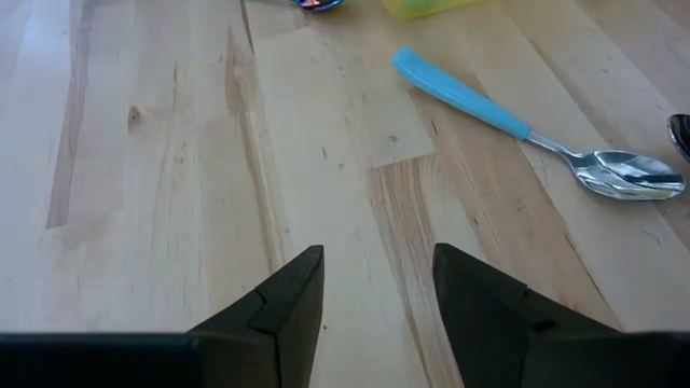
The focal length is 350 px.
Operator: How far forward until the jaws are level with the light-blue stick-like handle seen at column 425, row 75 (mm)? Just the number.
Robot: 117
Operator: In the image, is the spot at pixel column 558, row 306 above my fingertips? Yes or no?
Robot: no
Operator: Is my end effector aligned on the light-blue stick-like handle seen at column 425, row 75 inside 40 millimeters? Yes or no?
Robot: no
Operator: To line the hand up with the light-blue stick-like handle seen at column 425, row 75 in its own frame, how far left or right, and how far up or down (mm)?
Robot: 34 right, 53 up
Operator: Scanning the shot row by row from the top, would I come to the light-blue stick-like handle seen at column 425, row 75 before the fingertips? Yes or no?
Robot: yes
